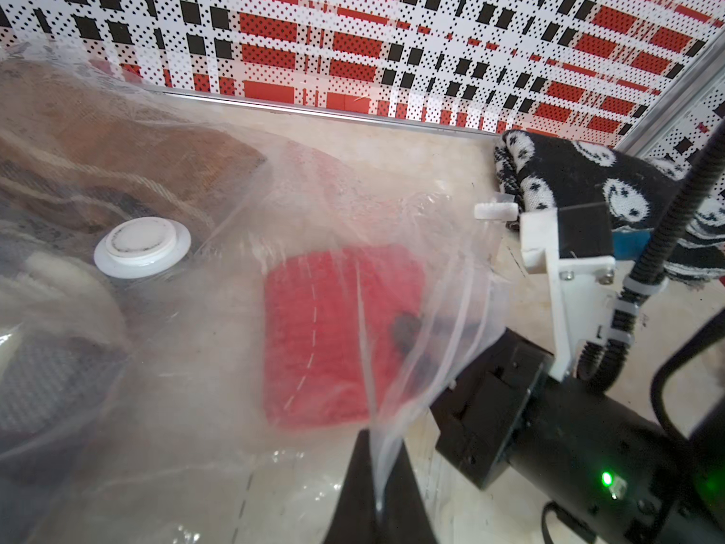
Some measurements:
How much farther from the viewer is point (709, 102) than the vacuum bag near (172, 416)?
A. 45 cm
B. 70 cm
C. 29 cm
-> C
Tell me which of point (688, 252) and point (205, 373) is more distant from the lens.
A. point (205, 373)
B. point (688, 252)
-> B
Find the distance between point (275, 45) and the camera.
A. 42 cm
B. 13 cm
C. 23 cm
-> A
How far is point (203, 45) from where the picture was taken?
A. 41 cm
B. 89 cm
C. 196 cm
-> A
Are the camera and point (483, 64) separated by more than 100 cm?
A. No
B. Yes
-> A
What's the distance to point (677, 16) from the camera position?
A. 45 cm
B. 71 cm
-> A
